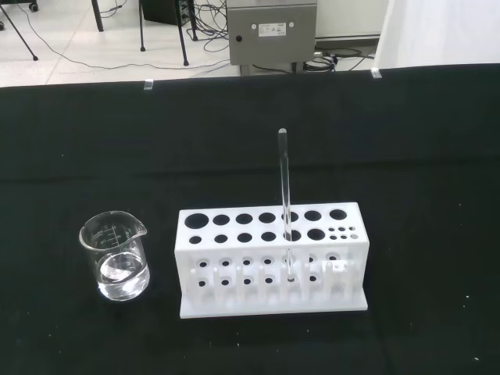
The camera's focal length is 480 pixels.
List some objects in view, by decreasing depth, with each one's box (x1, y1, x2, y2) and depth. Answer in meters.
- grey metal box: [227, 0, 317, 65]; 2.413 m
- glass beaker: [79, 211, 150, 301]; 0.621 m
- white test tube rack: [175, 203, 370, 318]; 0.578 m
- glass stirring rod: [278, 129, 294, 282]; 0.455 m

